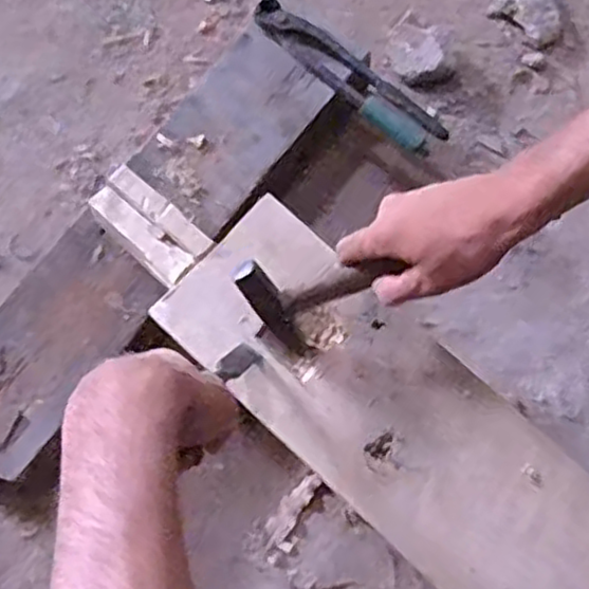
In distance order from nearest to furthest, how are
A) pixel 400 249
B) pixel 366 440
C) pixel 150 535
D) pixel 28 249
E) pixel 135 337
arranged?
pixel 150 535
pixel 400 249
pixel 366 440
pixel 135 337
pixel 28 249

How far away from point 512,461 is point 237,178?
34.4 cm

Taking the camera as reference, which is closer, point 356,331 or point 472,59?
point 356,331

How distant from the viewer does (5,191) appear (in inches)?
31.10

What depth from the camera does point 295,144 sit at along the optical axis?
710 mm

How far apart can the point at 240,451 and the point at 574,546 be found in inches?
11.50

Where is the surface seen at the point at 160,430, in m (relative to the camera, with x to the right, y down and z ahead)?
(-0.058, 0.059, 0.326)

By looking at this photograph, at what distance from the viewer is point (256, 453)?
0.687 meters

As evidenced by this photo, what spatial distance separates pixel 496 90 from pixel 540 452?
0.409 meters

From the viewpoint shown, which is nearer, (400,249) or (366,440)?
(400,249)

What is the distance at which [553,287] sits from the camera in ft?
2.389

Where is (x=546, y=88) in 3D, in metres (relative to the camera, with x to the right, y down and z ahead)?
(0.264, -0.216, 0.787)

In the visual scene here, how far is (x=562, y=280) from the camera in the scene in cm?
73.1

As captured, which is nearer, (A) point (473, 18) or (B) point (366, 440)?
(B) point (366, 440)

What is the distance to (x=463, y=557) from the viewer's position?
544 millimetres

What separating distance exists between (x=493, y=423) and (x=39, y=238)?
488 millimetres

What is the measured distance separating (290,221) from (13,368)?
274mm

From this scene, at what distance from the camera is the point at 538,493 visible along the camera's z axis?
55.5cm

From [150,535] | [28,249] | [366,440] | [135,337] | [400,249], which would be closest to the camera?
[150,535]

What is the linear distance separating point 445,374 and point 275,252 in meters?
0.163

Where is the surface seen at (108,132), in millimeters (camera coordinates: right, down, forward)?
(-196, -170, 794)

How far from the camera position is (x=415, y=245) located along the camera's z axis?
48.1 centimetres

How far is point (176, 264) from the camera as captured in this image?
597 millimetres
